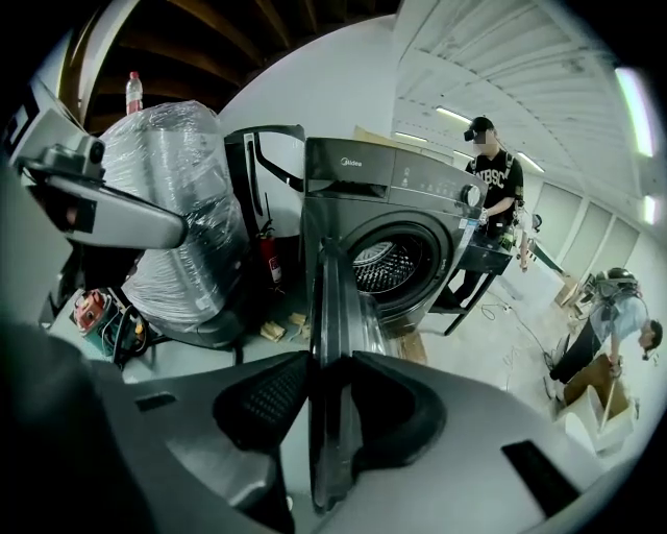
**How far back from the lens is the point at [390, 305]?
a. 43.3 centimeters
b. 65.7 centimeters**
b

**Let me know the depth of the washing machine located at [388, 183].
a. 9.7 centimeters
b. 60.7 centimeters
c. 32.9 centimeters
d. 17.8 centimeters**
c

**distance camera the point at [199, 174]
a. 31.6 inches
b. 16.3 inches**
b

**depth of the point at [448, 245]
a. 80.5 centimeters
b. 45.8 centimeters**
b

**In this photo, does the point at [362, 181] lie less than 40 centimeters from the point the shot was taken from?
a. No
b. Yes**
b

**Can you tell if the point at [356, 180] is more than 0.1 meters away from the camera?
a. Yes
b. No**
a

